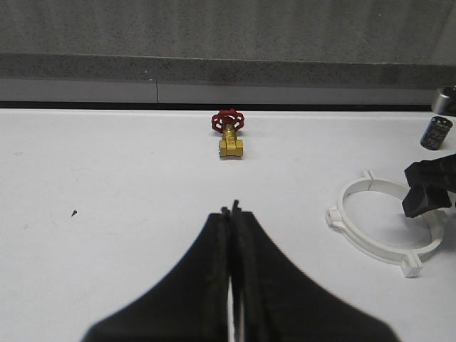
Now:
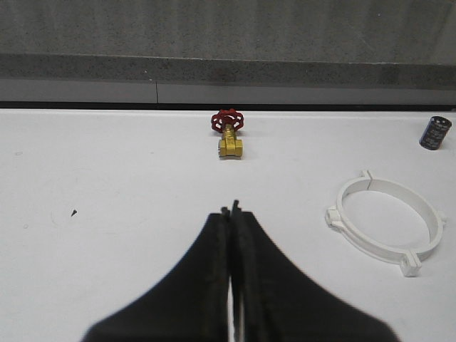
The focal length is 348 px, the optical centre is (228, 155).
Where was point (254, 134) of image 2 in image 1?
[255, 134]
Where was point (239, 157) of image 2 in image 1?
[240, 157]
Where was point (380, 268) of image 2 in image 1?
[380, 269]
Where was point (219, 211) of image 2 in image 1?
[219, 211]
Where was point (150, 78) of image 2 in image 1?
[150, 78]
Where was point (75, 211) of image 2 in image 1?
[75, 212]
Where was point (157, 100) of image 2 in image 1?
[157, 100]
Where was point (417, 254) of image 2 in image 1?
[418, 255]
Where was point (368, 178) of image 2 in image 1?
[369, 178]
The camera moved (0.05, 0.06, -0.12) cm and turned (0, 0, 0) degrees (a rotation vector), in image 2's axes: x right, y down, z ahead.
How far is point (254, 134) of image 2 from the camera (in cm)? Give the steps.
Match in image 1: (255, 134)
Lens distortion: small
Corrected for the turn = (255, 134) rotated by (0, 0, 0) degrees = (255, 134)
Parallax in x = 255 - 254 = 1 px, too small to triangulate
Depth ≈ 57.4 cm
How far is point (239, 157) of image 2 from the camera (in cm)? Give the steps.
Match in image 1: (240, 157)
Lens distortion: small
Corrected for the turn = (240, 157) rotated by (0, 0, 0) degrees = (240, 157)
Parallax in x = 240 - 239 = 1 px, too small to triangulate
Depth ≈ 52.5 cm
